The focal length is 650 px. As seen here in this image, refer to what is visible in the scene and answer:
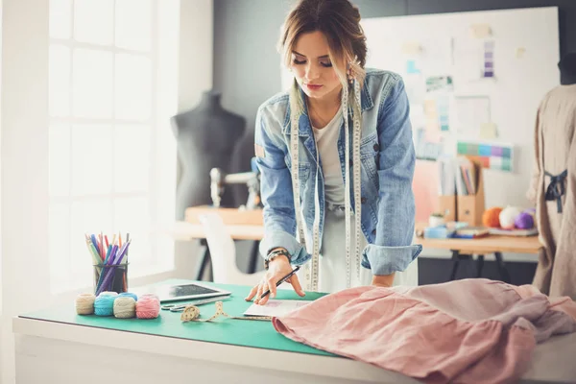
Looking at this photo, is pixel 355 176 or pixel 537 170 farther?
pixel 537 170

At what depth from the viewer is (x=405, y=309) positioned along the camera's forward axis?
4.93ft

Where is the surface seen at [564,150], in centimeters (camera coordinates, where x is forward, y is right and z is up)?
(348, 148, 22)

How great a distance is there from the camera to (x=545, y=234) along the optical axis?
3.61m

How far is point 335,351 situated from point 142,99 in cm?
360

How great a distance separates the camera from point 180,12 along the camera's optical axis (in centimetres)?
475

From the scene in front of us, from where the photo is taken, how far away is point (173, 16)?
15.6ft

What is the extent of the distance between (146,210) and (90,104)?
95 centimetres

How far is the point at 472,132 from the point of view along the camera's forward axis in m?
4.40

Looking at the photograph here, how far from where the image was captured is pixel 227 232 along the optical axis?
12.1ft

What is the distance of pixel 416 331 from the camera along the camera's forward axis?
1375 millimetres

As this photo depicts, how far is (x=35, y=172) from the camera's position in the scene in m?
3.39

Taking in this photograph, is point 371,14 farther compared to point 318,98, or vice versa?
point 371,14

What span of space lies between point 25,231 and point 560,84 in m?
3.30

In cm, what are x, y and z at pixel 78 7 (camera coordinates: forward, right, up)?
(399, -129, 114)

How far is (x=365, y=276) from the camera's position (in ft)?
7.70

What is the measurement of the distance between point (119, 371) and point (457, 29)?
11.7ft

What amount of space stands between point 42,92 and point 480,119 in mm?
2773

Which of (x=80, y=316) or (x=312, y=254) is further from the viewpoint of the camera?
(x=312, y=254)

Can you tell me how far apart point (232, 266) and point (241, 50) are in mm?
2119

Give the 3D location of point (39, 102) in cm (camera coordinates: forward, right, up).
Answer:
(341, -131, 47)

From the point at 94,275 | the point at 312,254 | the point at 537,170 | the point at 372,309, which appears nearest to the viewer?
the point at 372,309

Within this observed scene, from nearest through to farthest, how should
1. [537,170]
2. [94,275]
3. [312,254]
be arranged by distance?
1. [94,275]
2. [312,254]
3. [537,170]
